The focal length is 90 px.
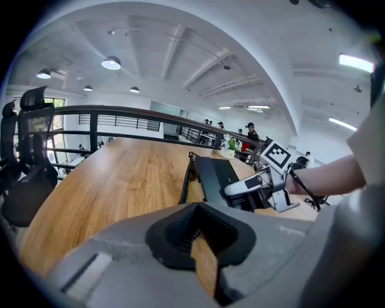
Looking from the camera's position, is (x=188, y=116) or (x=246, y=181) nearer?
(x=246, y=181)

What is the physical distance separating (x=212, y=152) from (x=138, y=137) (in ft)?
2.289

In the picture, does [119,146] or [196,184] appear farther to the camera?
[119,146]

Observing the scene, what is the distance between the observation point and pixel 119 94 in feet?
13.283

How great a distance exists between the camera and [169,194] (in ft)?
0.802

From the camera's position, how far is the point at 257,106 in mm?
3713

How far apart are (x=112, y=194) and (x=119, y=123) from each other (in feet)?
22.528

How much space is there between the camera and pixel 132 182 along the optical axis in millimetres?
243

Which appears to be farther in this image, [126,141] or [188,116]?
[188,116]

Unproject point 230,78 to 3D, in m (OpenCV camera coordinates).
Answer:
(1.544, -3.242, 2.971)

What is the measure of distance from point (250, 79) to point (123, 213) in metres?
4.478

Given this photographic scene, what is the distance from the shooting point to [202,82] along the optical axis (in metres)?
3.978

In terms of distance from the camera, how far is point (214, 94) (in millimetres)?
4798

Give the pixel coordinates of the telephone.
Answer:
(220, 175)

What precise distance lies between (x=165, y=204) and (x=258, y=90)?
507.6 cm

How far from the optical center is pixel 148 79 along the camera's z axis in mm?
4089

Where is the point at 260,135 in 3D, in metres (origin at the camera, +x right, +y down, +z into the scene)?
(3.837, -1.093, 4.473)

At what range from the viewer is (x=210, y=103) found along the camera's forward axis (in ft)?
18.755
